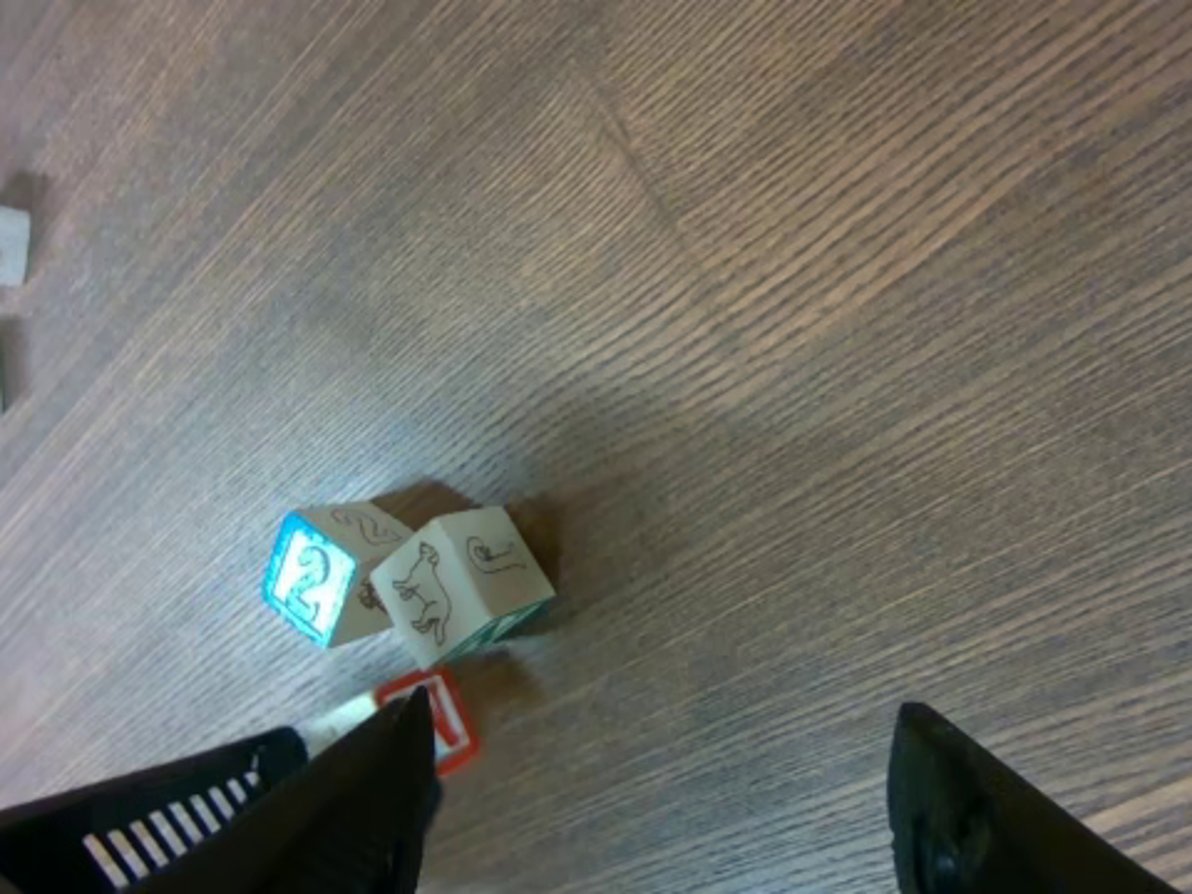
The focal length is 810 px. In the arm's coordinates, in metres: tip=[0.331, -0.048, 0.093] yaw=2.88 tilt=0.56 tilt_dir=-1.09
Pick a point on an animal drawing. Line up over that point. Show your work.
Animal drawing: at (423, 587)
Where the gripper would land: (832, 584)
Gap right in the image: about -0.097 m
Gap up in the image: about -0.004 m
Image right, in the arm's axes = (cos(yaw), sin(yaw)) = (cos(2.88), sin(2.88)) = (-0.966, 0.259)
Image up, in the arm's axes = (-sin(yaw), cos(yaw)) = (-0.259, -0.966)
Move = gap right * image right + gap up * image up = -0.097 * (-0.966, 0.259) + (-0.004) * (-0.259, -0.966) = (0.095, -0.021) m
New position = tip + move = (0.331, -0.048) + (0.095, -0.021) = (0.426, -0.069) m
Distance to move = sqrt(0.095^2 + (-0.021)^2) = 0.097 m
Lined up already (within 0.02 m)? 0.097 >= 0.02, so no
